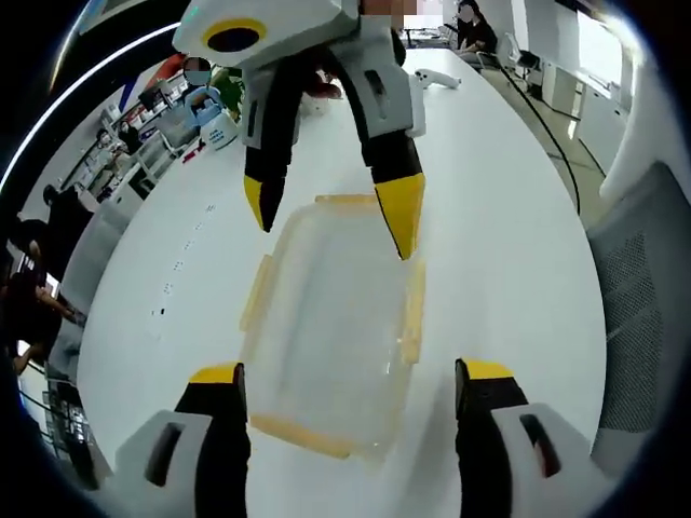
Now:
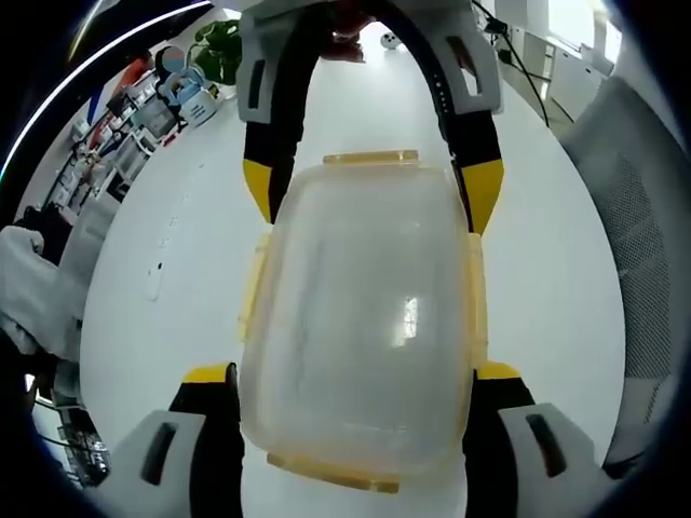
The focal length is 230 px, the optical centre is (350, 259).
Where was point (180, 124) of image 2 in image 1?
[201, 141]
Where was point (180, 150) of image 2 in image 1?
[196, 176]
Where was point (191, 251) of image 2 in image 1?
[191, 310]
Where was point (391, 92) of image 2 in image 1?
hidden
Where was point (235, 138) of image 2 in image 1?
hidden
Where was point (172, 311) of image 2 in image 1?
[171, 361]
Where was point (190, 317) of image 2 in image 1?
[187, 375]
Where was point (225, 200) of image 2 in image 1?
[225, 264]
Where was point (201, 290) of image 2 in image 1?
[198, 355]
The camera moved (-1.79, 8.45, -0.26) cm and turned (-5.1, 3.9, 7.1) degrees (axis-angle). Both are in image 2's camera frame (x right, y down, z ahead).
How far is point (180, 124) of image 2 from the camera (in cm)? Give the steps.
In image 1: (201, 141)
Lens distortion: too large to triangulate
Depth ~ 57.1 cm
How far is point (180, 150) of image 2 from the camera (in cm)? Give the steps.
In image 1: (196, 176)
Lens distortion: too large to triangulate
Depth ~ 44.3 cm
